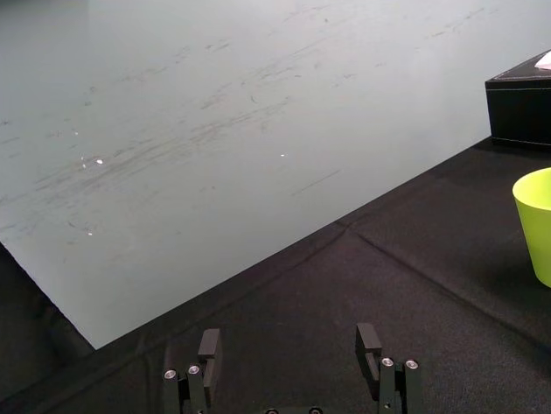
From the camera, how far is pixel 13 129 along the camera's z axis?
1.821ft

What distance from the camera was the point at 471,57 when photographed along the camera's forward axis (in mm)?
784

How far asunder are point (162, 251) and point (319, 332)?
1.397ft

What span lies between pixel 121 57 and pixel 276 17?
0.926ft

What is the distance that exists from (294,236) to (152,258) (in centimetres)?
29.6

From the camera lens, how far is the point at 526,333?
0.239 meters

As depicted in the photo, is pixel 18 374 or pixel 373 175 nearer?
pixel 18 374

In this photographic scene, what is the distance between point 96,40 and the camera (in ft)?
1.826

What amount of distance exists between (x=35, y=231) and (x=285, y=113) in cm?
50.0

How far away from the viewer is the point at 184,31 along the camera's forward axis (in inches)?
23.25

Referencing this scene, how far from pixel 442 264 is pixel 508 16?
74.8 cm

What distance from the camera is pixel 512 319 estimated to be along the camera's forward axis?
0.254 m

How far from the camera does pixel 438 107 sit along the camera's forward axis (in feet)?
2.613

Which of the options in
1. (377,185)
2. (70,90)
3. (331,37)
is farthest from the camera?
(377,185)

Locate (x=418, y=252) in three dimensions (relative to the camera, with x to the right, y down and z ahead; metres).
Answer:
(0.159, 0.051, 0.385)

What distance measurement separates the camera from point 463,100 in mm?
814

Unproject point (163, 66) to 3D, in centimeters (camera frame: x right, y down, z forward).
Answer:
(-19.3, -24.2, 59.3)

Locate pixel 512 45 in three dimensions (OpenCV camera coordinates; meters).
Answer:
(0.560, -0.380, 0.809)

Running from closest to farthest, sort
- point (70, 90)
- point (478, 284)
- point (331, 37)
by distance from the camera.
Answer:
point (478, 284) → point (70, 90) → point (331, 37)

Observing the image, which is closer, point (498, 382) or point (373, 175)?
point (498, 382)

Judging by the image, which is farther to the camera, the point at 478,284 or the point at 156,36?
the point at 156,36

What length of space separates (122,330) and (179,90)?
1.590 feet

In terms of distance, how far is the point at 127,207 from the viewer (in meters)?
0.638
